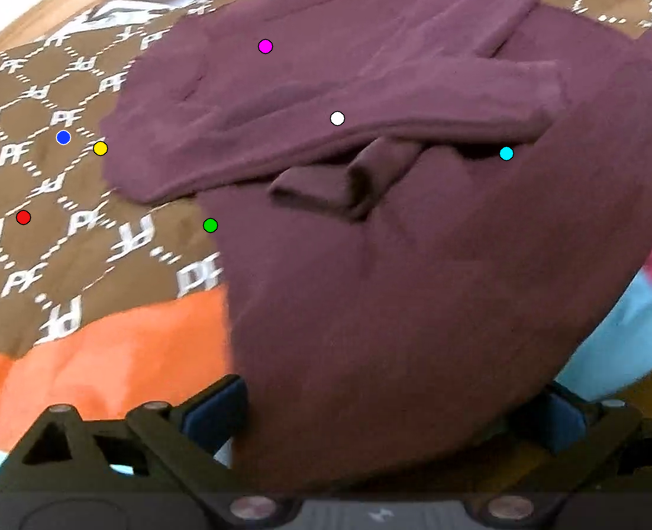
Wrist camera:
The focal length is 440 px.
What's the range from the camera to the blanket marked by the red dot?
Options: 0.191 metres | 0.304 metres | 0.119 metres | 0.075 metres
0.304 metres

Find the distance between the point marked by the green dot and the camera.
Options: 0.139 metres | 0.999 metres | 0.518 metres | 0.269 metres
0.269 metres

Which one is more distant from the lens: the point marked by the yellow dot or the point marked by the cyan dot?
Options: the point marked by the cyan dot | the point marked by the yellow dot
the point marked by the yellow dot

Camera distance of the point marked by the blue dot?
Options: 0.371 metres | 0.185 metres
0.371 metres

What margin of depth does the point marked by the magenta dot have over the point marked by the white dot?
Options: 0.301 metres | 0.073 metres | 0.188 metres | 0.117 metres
0.117 metres

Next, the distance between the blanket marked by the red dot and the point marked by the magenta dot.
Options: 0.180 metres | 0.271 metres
0.271 metres

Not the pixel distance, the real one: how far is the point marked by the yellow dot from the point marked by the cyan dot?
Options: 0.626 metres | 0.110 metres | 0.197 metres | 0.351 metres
0.351 metres

